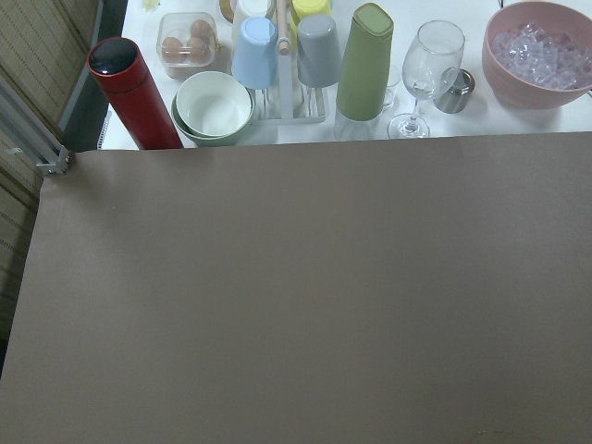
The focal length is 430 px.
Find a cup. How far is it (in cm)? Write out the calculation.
Location: (255, 55)
Edges: (234, 53), (276, 53)
Apparent span = 276 - 234 = 42 px
Actual span ≈ 6.4 cm
Distance = focal length × actual span / apparent span = 430 × 6.4 / 42 = 65.5 cm
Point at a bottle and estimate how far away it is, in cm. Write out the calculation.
Location: (116, 64)
Edges: (104, 39), (156, 148)
Apparent span = √((156 - 104)² + (148 - 39)²) = 121 px
Actual span ≈ 15.6 cm
Distance = focal length × actual span / apparent span = 430 × 15.6 / 121 = 55.4 cm
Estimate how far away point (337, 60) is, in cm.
63.9
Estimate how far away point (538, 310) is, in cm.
49.5
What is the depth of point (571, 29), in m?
0.706
